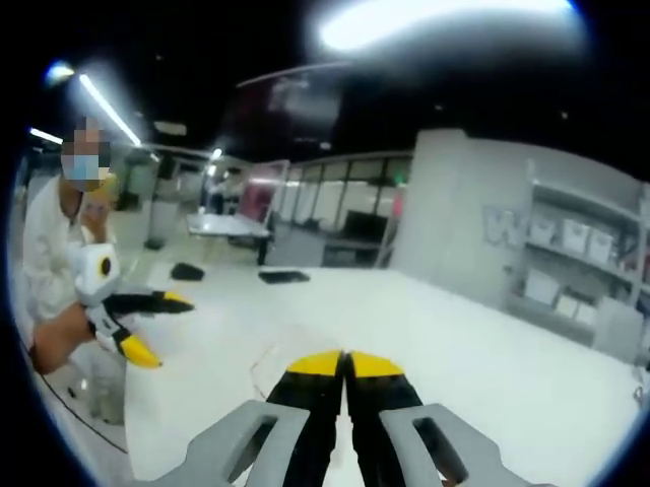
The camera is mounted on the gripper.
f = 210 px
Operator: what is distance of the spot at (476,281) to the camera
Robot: roughly 226.9cm
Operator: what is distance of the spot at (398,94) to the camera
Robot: roughly 225.1cm
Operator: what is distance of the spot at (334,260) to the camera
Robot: roughly 249.4cm
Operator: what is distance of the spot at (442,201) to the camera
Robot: roughly 261.6cm
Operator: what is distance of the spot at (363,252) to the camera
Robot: roughly 276.7cm
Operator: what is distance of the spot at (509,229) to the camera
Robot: roughly 205.1cm
